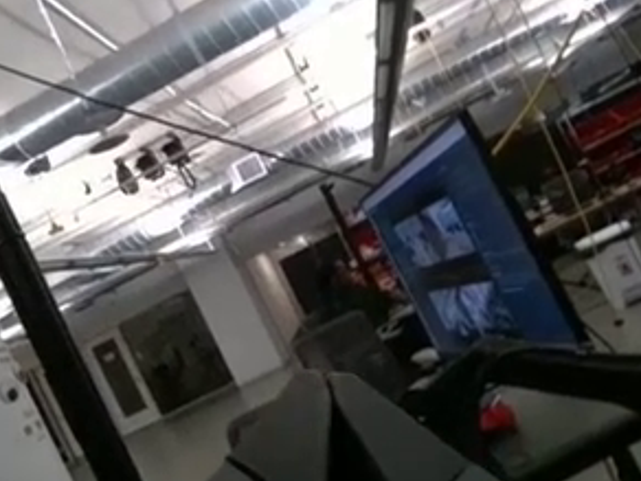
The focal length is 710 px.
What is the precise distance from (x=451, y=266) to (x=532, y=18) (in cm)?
469.5

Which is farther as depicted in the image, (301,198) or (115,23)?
(301,198)

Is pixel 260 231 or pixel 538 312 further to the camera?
pixel 260 231

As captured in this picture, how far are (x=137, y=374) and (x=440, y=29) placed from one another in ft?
11.228

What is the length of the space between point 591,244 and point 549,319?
4.831 meters

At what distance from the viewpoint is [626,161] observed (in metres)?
5.713

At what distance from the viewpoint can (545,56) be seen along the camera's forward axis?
221.55 inches

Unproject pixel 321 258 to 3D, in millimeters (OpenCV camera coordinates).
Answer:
(-4, 140, 5512)

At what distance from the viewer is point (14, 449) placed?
419.1 cm

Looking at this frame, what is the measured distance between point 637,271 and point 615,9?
6.356ft

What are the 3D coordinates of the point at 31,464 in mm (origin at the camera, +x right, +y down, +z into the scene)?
(-1783, 1381, 4202)

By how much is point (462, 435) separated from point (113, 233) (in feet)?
16.141

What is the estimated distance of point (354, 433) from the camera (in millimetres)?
83

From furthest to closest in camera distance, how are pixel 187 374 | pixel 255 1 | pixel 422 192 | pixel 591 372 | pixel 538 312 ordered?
pixel 187 374 > pixel 255 1 > pixel 422 192 > pixel 538 312 > pixel 591 372

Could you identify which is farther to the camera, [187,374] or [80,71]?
[187,374]

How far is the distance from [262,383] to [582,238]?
2.763 m

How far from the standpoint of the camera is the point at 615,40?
5793mm

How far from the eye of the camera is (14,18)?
3.421 meters

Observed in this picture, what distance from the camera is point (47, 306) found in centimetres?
76.9

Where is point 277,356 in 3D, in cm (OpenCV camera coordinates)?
(-32.6, 86.5, 526.1)

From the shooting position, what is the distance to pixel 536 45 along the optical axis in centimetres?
557.1

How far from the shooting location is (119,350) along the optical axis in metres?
5.266

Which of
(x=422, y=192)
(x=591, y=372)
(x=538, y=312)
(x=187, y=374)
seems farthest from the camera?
(x=187, y=374)
